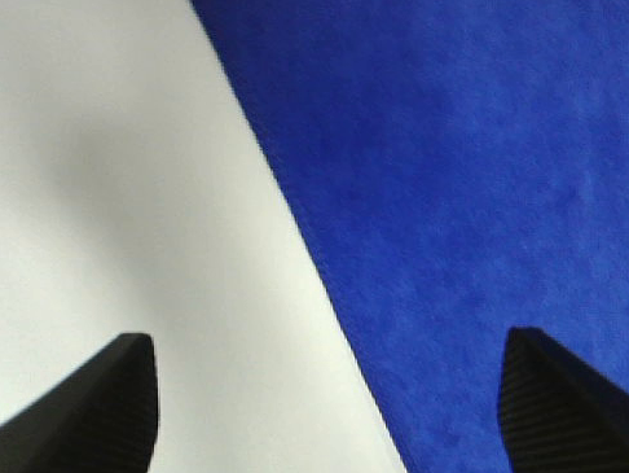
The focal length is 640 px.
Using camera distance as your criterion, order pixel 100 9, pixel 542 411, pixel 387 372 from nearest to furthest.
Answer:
1. pixel 542 411
2. pixel 100 9
3. pixel 387 372

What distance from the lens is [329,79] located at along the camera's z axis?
234 millimetres

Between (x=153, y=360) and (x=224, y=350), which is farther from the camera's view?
(x=224, y=350)

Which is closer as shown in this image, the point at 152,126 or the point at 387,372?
the point at 152,126

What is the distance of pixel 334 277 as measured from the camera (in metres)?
0.256

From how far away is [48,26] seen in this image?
0.686ft

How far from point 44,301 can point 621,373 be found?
0.835 ft

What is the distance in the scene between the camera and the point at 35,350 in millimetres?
235

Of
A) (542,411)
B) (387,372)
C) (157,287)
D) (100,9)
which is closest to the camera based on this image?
(542,411)

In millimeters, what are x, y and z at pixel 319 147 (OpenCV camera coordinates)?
(2, -34, 240)

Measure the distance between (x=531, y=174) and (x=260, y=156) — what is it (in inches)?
4.49

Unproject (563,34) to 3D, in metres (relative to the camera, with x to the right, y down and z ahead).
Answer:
(0.099, -0.081, 0.251)

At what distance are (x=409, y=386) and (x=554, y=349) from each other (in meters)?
0.175

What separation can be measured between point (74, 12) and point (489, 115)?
0.157 meters

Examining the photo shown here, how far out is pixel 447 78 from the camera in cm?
24.5

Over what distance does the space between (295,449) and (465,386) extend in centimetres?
7.8

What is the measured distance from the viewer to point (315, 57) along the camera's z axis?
9.07 inches

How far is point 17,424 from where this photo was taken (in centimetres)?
8.6

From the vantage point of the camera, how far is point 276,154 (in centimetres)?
23.7

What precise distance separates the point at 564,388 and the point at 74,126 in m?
0.182

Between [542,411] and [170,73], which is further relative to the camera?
[170,73]

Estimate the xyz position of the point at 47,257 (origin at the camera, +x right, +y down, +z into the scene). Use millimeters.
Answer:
(-94, 7, 228)

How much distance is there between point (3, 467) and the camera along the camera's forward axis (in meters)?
0.076
